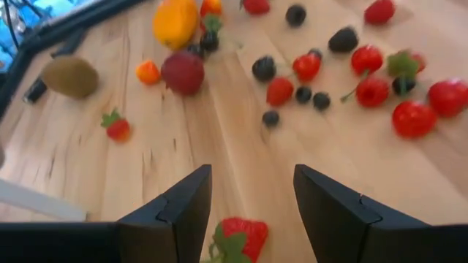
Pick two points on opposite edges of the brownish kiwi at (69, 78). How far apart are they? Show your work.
True span: about 5.5 cm
Edges: (64, 94), (78, 58)
Apparent span = sqrt((78 - 64)^2 + (94 - 58)^2) = 39 px
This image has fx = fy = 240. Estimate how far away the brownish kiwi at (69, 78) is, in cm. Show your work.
Depth = focal length * true span / apparent span = 240 * 5.5 / 39 = 33.8 cm
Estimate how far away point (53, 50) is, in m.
0.488
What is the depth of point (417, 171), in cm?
15.5
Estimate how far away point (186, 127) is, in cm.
24.5
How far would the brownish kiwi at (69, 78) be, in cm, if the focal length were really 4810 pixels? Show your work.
Depth = focal length * true span / apparent span = 4810 * 5.5 / 39 = 678.3 cm
